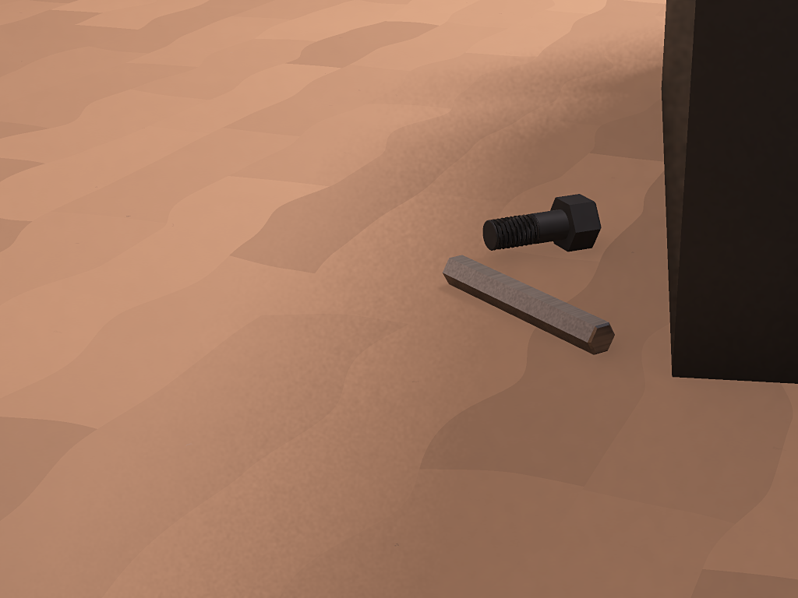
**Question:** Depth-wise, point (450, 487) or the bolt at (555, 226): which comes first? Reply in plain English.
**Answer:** Of point (450, 487) and the bolt at (555, 226), the lower depth value goes to point (450, 487).

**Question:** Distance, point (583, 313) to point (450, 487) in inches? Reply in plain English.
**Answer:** Straight-line distance, point (583, 313) to point (450, 487): 2.9 inches.

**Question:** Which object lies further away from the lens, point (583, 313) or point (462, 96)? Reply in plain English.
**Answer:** Of point (583, 313) and point (462, 96), the one sitting further away is point (462, 96).

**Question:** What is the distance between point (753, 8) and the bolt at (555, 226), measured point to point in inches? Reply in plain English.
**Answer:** The distance from point (753, 8) to the bolt at (555, 226) is 4.3 inches.

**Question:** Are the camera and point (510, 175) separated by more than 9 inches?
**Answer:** yes

